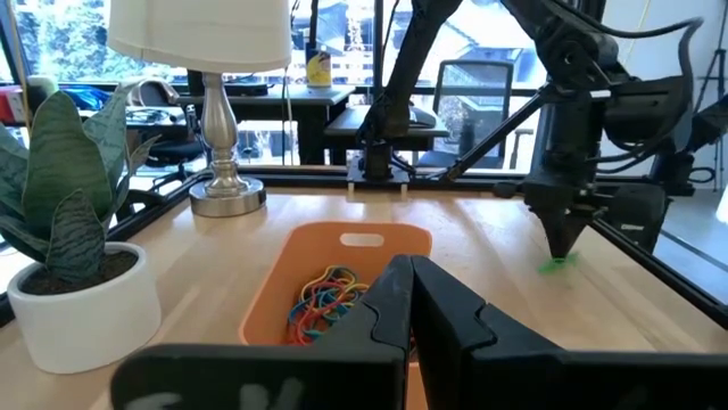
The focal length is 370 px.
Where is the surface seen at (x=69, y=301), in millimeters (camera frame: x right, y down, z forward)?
(-229, 71, 281)

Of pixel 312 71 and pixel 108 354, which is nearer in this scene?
pixel 108 354

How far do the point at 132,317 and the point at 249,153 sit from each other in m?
2.113

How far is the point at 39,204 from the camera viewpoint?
26.1 centimetres

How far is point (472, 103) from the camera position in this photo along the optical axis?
75.95 inches

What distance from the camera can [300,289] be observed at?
0.369 meters

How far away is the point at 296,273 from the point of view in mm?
368

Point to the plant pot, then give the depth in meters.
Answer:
(85, 308), 0.288 meters

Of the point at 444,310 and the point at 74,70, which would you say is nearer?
the point at 444,310

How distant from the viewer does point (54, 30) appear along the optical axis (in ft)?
9.697

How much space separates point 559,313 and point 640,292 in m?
0.123

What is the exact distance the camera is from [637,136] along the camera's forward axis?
1.248 ft

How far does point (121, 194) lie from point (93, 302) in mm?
90

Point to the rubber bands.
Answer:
[327,302]

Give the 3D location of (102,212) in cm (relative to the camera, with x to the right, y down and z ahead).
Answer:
(-21.8, 0.2, 30.0)

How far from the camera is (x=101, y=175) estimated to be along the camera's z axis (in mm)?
281

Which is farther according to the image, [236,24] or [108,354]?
[236,24]

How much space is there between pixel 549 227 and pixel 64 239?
19.92 inches

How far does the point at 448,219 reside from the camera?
2.024ft
